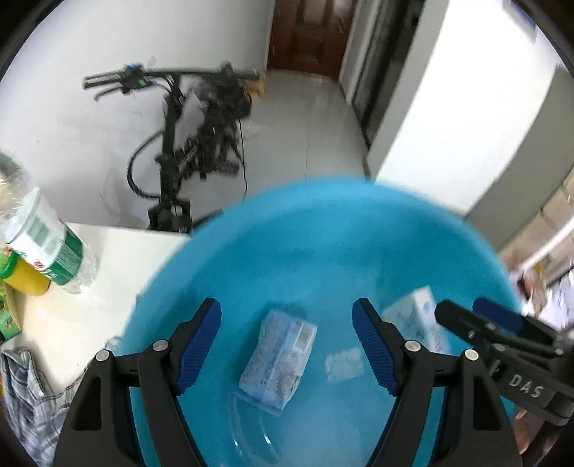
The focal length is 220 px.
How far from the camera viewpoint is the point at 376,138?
1360mm

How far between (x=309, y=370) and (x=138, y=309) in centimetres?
14.6

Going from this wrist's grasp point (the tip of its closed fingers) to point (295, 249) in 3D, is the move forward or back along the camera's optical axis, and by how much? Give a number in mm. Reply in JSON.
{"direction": "forward", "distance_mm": 32}

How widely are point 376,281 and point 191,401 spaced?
0.191m

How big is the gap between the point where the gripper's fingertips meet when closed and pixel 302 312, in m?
0.067

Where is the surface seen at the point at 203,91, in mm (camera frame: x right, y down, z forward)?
(-335, -607, 685)

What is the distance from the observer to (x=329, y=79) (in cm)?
284.6

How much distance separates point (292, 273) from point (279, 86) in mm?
2988

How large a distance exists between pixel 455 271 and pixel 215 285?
215 mm

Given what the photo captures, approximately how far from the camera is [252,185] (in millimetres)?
1303

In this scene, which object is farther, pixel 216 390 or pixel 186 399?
pixel 216 390

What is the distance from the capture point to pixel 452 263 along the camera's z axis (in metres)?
0.169

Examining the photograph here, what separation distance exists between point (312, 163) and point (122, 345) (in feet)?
5.145

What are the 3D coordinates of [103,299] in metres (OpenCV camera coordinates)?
(-0.203, 0.063, 0.175)

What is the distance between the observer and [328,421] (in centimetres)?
14.6

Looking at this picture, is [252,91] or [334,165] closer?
[334,165]

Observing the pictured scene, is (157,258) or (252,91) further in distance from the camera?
(252,91)

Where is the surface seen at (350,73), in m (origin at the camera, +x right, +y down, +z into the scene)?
(0.862, -2.271, 2.235)

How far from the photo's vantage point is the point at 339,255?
0.182m

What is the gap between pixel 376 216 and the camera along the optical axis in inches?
6.52

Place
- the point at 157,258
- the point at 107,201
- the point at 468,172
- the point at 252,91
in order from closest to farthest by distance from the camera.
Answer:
the point at 157,258 < the point at 107,201 < the point at 468,172 < the point at 252,91

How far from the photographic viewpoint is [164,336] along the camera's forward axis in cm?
9.4

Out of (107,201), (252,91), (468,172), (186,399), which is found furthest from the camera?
(252,91)

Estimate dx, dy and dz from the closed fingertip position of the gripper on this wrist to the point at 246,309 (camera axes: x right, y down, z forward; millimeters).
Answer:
(-30, 16, 30)

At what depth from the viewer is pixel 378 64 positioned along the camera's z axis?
4.830 feet

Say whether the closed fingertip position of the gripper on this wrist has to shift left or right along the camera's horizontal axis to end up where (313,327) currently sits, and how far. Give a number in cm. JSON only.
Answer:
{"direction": "right", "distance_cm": 2.2}

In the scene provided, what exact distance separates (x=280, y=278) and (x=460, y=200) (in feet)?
6.021
